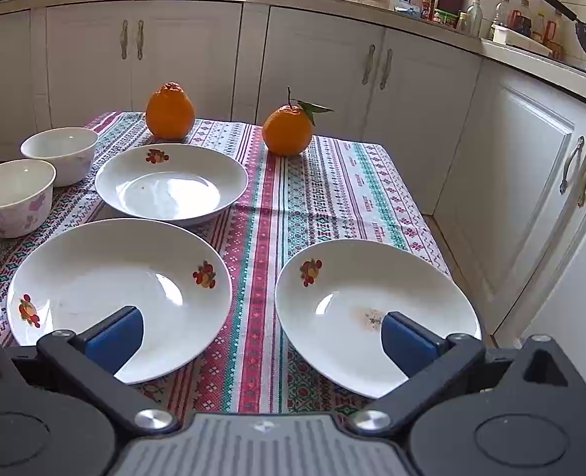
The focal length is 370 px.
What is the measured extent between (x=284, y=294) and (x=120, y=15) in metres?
1.212

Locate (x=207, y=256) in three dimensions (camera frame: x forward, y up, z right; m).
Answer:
(0.315, -0.016, -0.074)

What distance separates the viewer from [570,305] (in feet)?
2.156

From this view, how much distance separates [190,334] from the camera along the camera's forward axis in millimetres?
268

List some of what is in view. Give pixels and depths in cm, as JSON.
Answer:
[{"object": "patterned tablecloth", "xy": [315, 193], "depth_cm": 50.7}]

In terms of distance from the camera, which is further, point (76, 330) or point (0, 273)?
point (0, 273)

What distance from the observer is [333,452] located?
0.164ft

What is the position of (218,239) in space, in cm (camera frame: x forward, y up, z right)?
(38.6, -0.1, -7.8)

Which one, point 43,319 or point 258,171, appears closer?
point 43,319

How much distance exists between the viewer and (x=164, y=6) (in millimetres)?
997

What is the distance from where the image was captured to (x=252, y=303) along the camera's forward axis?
31.8 cm

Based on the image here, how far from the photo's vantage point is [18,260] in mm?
293

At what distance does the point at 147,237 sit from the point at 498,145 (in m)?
1.080

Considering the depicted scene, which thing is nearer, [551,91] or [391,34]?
[551,91]

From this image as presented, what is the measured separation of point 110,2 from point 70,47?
0.232 metres

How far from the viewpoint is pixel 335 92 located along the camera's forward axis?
1.195 m

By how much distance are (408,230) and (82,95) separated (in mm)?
1277

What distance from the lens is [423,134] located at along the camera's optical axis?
126.9 cm
